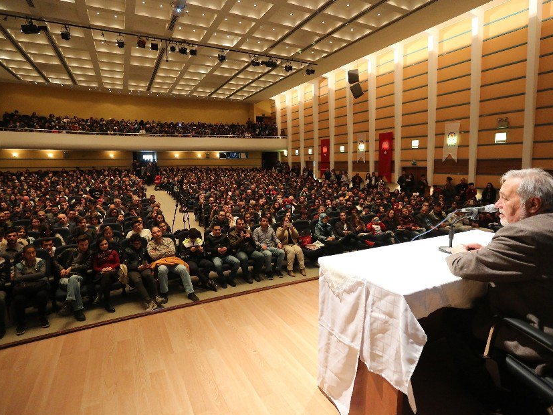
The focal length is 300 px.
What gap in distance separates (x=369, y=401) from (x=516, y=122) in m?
11.2

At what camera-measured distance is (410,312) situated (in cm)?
154

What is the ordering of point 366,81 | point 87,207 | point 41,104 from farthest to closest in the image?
point 41,104
point 366,81
point 87,207

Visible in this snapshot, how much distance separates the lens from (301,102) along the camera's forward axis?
792 inches

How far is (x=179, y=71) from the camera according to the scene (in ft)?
53.4

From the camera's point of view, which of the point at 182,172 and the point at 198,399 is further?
the point at 182,172

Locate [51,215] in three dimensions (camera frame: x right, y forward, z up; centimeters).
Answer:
(-500, 677, -17)

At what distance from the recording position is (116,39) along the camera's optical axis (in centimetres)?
1193

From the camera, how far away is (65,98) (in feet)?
66.3

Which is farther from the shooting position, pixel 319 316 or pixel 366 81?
pixel 366 81

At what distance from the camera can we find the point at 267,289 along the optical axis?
4.42 m

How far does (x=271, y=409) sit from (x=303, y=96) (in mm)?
19950

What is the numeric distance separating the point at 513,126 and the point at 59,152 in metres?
24.9

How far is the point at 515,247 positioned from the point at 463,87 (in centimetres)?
1211

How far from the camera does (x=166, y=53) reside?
40.0 ft

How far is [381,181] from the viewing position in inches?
530

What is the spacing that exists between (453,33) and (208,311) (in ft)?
42.6

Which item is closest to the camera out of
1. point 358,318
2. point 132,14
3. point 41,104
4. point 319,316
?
point 358,318

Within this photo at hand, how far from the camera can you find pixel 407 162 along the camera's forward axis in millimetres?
13399

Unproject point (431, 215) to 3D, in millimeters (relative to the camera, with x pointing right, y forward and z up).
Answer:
(3823, 7461, -203)

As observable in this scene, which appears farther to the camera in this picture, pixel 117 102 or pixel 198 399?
pixel 117 102

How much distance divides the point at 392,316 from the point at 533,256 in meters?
0.71

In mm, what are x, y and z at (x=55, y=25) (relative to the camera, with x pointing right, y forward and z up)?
(-7800, 10642, 6421)
